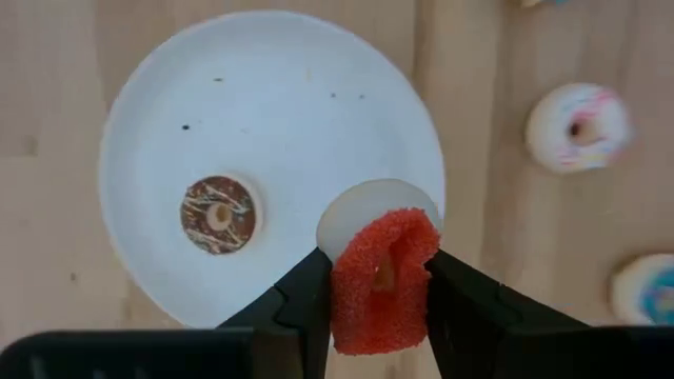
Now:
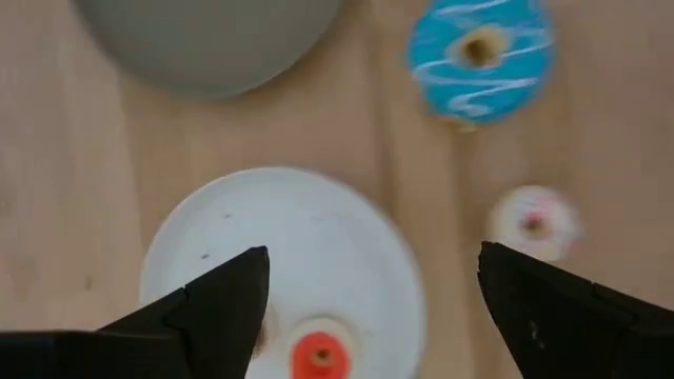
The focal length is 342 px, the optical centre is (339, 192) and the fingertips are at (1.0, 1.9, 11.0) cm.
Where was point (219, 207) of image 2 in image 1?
[205, 66]
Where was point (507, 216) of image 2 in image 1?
[553, 114]
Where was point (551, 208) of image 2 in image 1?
[604, 108]
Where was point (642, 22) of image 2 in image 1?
out of view
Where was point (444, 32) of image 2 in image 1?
out of view
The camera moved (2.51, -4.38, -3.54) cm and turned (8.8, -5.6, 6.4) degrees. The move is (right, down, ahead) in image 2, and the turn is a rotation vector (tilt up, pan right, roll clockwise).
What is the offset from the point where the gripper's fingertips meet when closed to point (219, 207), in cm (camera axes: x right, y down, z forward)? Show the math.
Same point in image 1: (205, 66)
Lens distortion: small
With the camera's turn undone = (205, 66) rotated by (-8.8, 5.6, -6.4) degrees = (237, 138)
Parallax in y = 138 − 207 = -69 px
Pixels from centre = 138 − 192 = -54 px
Depth = (focal length × move down − pixels from centre × move ahead) ÷ parallax = (342 × (-4.38) − (-54) × (-3.54)) ÷ (-69) = (-1497.96 − 191.16) ÷ (-69) = -1689.12 ÷ (-69) = 24.5 cm
Right of the camera = (x − centre x) × depth ÷ focal length = (219 − 339) × 24.5 ÷ 342 = -8.6 cm
Down from the camera = (y − centre y) × depth ÷ focal length = (207 − 192) × 24.5 ÷ 342 = 1.1 cm
Offset = (right, down, depth) − fingertips = (-8.6, 1.1, 24.5) − (1.0, 1.9, 11.0) = (-9.6, -0.8, 13.5) cm
Between the fingers? no
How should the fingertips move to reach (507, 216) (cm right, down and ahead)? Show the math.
Same point in image 1: (553, 114)
Lens distortion: small
With the camera's turn undone = (553, 114) rotated by (-8.8, 5.6, -6.4) degrees = (588, 138)
Parallax in x = 588 − 507 = 81 px
Pixels from centre = 588 − 339 = 249 px
Depth = (focal length × move right − pixels from centre × move ahead) ÷ parallax = (342 × 2.51 − 249 × (-3.54)) ÷ 81 = (858.42 − (-881.46)) ÷ 81 = 1739.88 ÷ 81 = 21.5 cm
Right of the camera = (x − centre x) × depth ÷ focal length = (507 − 339) × 21.5 ÷ 342 = 10.6 cm
Down from the camera = (y − centre y) × depth ÷ focal length = (216 − 192) × 21.5 ÷ 342 = 1.5 cm
Offset = (right, down, depth) − fingertips = (10.6, 1.5, 21.5) − (1.0, 1.9, 11.0) = (9.6, -0.4, 10.5) cm
Between the fingers? no
